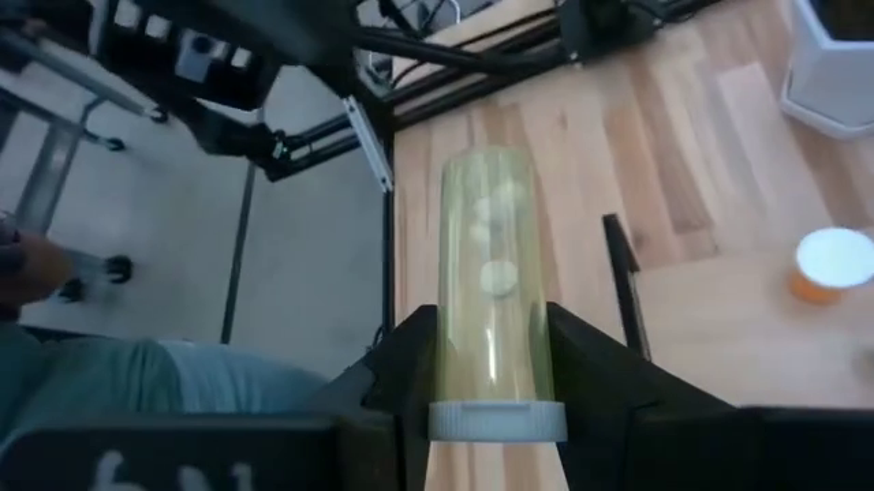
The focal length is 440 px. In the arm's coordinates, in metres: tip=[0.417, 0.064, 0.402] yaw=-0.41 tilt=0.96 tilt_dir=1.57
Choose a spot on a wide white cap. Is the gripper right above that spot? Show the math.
Wide white cap: pixel (836, 251)
Spot straight below the gripper: (484, 324)
Error right in the picture ≈ 0.152 m
Error up in the picture ≈ 0.112 m
Picture right, in the arm's axes = (cos(yaw), sin(yaw)) = (cos(-0.41), sin(-0.41)) = (0.917, -0.399)
Picture up, in the arm's axes = (-sin(yaw), cos(yaw)) = (0.399, 0.917)
Move = error right · picture right + error up · picture up = 0.152 · (0.917, -0.399) + 0.112 · (0.399, 0.917) = (0.184, 0.042) m
Goal = tip + move = (0.417, 0.064) + (0.184, 0.042) = (0.601, 0.106) m
Distance to move = √(0.184² + 0.042²) = 0.189 m
Lined up (within 0.02 m)? 0.189 ≥ 0.02, so no
